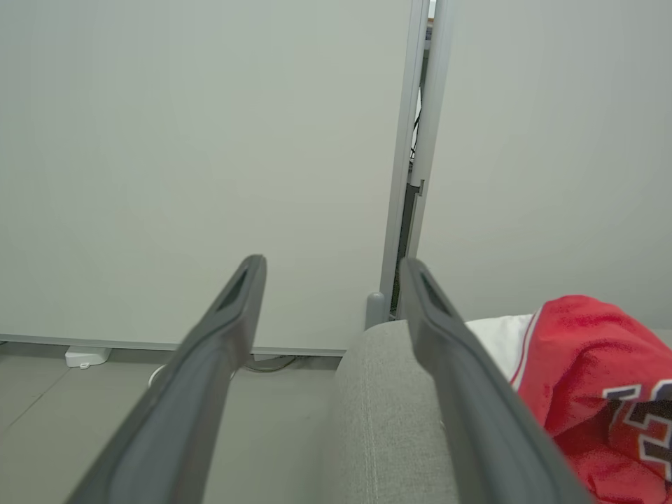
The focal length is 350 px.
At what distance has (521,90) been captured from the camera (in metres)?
0.616

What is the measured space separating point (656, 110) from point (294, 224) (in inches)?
29.06

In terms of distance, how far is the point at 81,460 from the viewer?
0.607m

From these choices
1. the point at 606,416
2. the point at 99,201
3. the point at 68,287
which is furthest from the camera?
the point at 68,287

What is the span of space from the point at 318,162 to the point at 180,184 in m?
0.278

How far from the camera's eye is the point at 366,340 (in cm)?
46.5

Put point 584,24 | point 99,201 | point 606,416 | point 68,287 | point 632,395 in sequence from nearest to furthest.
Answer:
point 632,395, point 606,416, point 584,24, point 99,201, point 68,287

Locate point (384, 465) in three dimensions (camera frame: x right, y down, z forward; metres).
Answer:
(0.040, 0.180, 0.285)

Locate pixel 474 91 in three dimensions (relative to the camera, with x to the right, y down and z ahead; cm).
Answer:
(25.1, -29.4, 61.7)

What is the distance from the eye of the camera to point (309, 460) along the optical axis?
0.648 m

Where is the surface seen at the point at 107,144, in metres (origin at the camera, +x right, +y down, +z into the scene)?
(-0.441, -0.207, 0.647)

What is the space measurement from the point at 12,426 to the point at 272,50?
895mm

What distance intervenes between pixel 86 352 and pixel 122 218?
0.389 m

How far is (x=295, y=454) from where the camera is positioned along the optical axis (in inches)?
25.86

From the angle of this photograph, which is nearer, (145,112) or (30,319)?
(145,112)

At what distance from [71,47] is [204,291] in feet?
1.705

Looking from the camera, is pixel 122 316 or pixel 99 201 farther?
pixel 122 316

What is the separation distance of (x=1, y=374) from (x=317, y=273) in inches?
31.51

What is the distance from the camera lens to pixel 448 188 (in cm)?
68.6

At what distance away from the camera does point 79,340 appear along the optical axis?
81.3cm

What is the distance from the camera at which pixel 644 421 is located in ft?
0.681

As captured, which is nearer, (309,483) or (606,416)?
(606,416)

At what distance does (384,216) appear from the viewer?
27.99 inches
